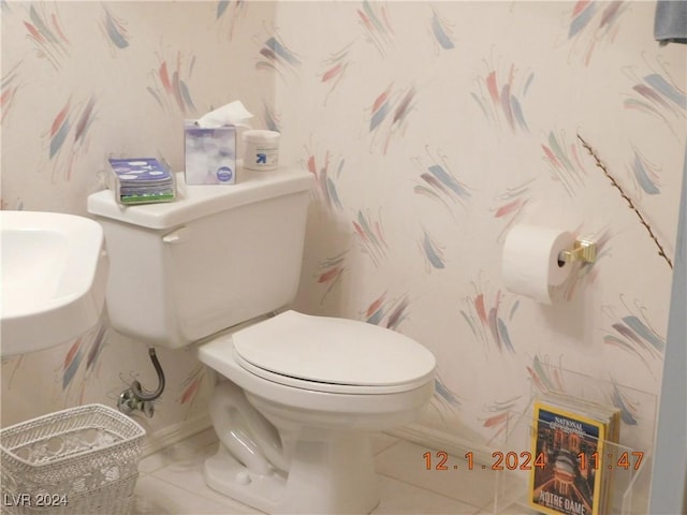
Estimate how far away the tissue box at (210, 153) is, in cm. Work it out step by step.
Endpoints: (192, 121), (192, 185)
True size ≈ 14.8 cm
Apparent size = 185 − 121 = 64 px
Focal length ≈ 880 px
Depth = focal length × true size ÷ apparent size = 880 × 14.8 ÷ 64 = 203.5 cm
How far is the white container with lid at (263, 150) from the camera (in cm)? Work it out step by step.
Endpoints: (261, 129), (261, 170)
True size ≈ 10.1 cm
Apparent size = 170 − 129 = 41 px
Depth = focal length × true size ÷ apparent size = 880 × 10.1 ÷ 41 = 216.8 cm
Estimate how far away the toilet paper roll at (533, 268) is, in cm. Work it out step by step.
Endpoints: (539, 225), (539, 302)
True size ≈ 17.0 cm
Apparent size = 302 − 225 = 77 px
Depth = focal length × true size ÷ apparent size = 880 × 17.0 ÷ 77 = 194.3 cm
